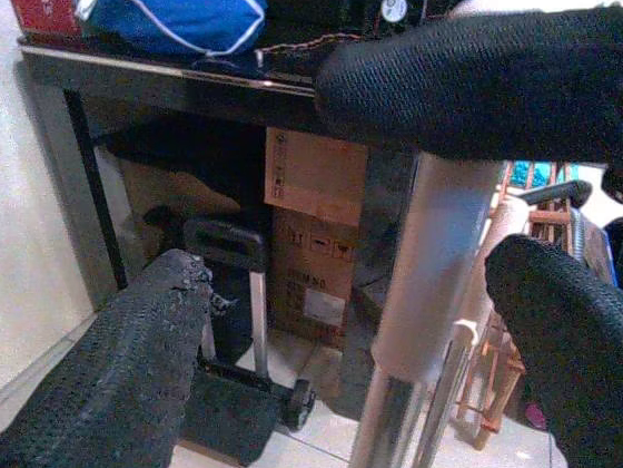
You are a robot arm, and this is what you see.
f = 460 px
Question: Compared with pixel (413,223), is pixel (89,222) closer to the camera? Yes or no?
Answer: no

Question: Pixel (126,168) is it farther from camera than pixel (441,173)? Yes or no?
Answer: yes

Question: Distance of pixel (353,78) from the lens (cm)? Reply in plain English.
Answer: That's 9.3 cm.

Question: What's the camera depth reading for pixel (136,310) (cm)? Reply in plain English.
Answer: 7.1 cm, roughly.

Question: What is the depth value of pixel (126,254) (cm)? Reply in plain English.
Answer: Estimated at 108.1 cm.

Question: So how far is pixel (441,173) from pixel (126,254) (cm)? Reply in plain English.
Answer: Roughly 108.7 cm.

